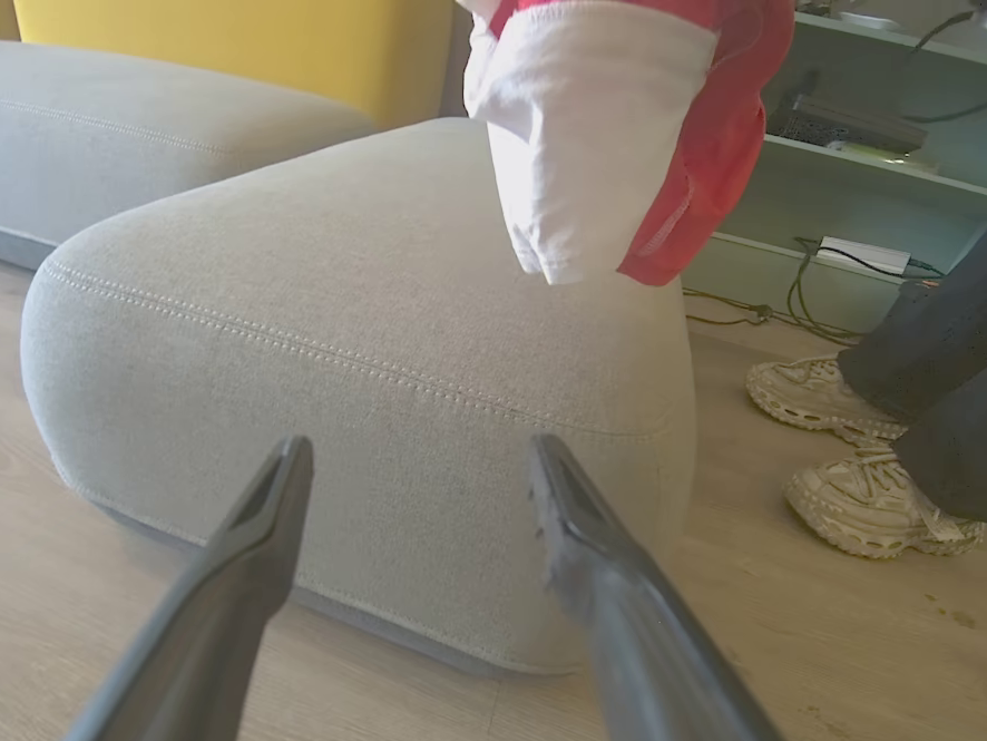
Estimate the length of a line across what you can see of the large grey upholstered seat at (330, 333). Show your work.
True size ≈ 51.3 cm
Endpoints: (99, 225), (687, 502)
Apparent size = √((687 − 99)² + (502 − 225)²) = 650 px
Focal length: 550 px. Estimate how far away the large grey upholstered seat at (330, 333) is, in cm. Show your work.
Depth = focal length × true size ÷ apparent size = 550 × 51.3 ÷ 650 = 43.4 cm
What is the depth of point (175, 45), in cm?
125.7
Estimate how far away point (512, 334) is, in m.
0.385
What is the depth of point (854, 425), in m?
0.990
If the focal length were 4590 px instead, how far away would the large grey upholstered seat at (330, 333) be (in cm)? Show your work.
Depth = focal length × true size ÷ apparent size = 4590 × 51.3 ÷ 650 = 362.3 cm
